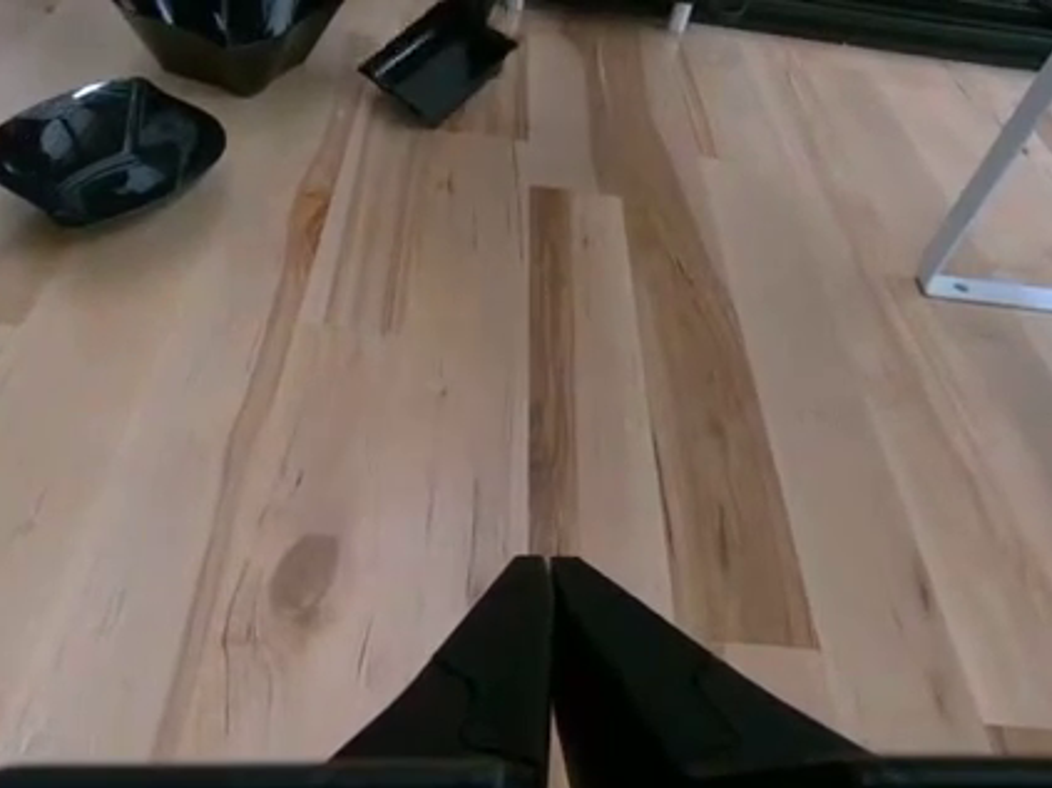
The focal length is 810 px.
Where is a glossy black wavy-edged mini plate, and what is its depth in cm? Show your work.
Location: (113, 145)
Edge pixels: (7, 187), (205, 115)
Size in pixels = sqrt((205 - 7)**2 + (187 - 115)**2) = 211 px
Real size ~ 8.5 cm
Distance from the camera = focal length * real size / size in pixels = 810 * 8.5 / 211 = 32.6 cm
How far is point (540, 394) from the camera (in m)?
0.294
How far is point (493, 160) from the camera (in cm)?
39.2
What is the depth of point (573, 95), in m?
0.443
